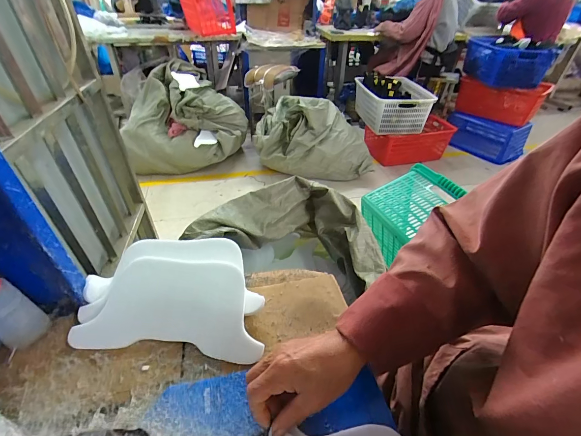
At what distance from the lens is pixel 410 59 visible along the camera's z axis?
209.4cm

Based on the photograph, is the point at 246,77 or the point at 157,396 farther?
the point at 246,77

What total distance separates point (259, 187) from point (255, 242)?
1.168m

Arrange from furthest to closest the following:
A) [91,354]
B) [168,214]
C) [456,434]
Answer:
1. [168,214]
2. [91,354]
3. [456,434]

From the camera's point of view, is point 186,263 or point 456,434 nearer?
point 456,434

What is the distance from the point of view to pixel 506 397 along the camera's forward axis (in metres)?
0.254

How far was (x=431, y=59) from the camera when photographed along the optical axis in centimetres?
206.9

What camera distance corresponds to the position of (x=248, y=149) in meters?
2.271

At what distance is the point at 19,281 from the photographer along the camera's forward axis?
43.2 cm

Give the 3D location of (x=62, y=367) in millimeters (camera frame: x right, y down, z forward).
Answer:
(-296, 194, 389)

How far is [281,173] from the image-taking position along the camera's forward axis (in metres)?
1.946

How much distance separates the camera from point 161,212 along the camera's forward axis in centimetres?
170.7

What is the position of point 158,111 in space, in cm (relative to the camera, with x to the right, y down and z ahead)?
(-85.6, -68.5, 194.0)

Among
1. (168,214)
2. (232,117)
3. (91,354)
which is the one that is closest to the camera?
(91,354)

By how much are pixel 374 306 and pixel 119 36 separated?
2.601 meters

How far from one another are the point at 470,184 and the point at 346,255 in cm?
163.6

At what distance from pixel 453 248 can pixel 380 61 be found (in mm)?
2204

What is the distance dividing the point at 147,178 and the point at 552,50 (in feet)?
8.508

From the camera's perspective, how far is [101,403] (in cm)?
36.0

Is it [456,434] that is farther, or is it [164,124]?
[164,124]

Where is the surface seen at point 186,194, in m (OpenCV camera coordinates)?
(-0.633, -0.145, 1.819)

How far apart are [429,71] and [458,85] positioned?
0.296 metres

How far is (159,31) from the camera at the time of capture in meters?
2.168
